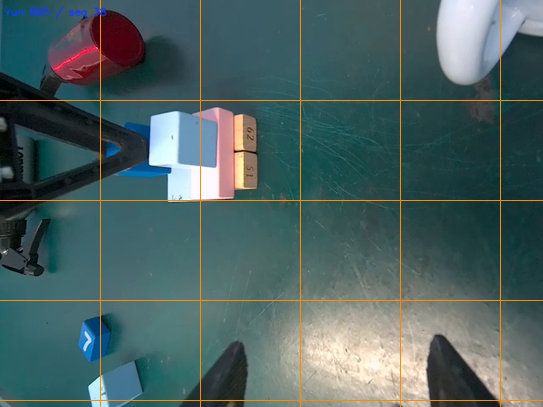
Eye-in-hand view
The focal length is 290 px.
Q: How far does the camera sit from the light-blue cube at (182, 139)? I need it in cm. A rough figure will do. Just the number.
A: 19
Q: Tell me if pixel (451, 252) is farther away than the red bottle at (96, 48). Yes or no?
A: no
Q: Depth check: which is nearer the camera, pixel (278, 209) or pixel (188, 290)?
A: pixel (278, 209)
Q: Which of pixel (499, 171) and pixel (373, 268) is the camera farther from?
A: pixel (373, 268)
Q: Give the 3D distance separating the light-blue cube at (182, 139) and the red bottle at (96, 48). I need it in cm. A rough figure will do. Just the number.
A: 18
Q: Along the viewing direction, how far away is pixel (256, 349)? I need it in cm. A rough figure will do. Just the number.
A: 23
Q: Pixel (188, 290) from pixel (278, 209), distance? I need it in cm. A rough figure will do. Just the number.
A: 12
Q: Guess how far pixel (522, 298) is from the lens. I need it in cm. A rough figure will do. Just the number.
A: 12
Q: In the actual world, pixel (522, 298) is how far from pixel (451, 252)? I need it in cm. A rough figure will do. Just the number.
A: 4
